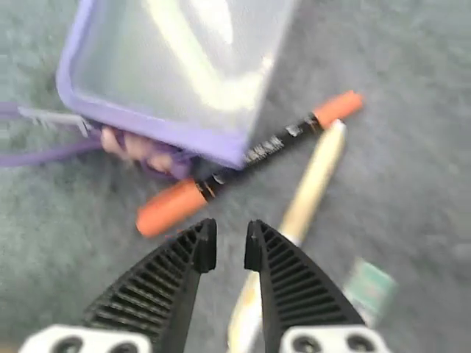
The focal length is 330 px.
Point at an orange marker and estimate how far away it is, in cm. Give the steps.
Position in the image: (177, 202)
Endpoints: (137, 226), (359, 95)
Apparent span = √((359 − 137)² + (226 − 95)²) = 258 px
Physical span ≈ 14.1 cm
Depth = focal length × physical span / apparent span = 330 × 14.1 / 258 = 18.0 cm
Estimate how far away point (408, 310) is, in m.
0.17
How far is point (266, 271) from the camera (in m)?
0.10
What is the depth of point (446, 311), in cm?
17.1
